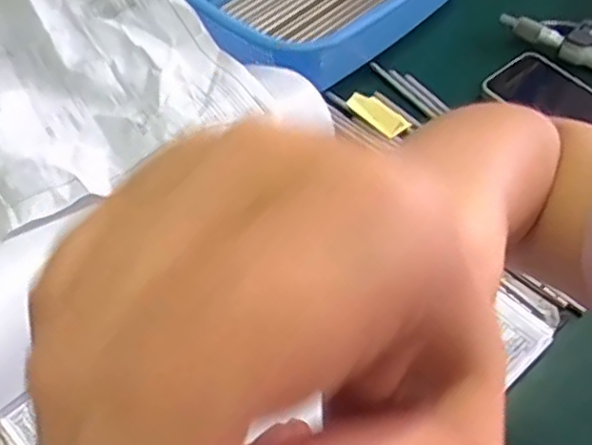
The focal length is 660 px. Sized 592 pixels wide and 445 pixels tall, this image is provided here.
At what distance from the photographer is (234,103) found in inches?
18.47

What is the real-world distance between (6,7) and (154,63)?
0.15 meters

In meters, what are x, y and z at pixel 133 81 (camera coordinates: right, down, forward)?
(-0.119, -0.102, 0.504)

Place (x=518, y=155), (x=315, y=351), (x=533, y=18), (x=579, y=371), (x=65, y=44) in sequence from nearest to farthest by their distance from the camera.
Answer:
(x=315, y=351), (x=518, y=155), (x=579, y=371), (x=65, y=44), (x=533, y=18)

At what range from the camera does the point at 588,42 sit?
0.60 metres

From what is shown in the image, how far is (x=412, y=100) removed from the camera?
586 millimetres

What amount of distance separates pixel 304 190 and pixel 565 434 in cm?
37.5

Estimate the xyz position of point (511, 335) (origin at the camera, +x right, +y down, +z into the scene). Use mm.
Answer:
(146, 77, 435)

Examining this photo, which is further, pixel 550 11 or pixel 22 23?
pixel 550 11

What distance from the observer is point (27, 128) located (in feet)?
1.55

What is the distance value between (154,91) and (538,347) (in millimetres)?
320

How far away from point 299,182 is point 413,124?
48.9cm

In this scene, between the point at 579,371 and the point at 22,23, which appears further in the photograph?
the point at 22,23

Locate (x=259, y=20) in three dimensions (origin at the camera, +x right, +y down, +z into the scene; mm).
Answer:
(-42, -237, 810)

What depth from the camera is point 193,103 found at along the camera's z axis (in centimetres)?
46.8

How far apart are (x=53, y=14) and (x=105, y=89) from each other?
99 mm

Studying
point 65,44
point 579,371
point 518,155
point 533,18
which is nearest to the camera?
point 518,155

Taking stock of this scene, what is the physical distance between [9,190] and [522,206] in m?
0.31

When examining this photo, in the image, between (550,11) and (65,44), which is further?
(550,11)

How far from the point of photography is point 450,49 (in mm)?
646

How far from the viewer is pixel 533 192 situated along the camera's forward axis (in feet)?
0.92

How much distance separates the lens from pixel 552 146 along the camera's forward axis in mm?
284

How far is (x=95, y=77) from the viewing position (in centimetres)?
51.2
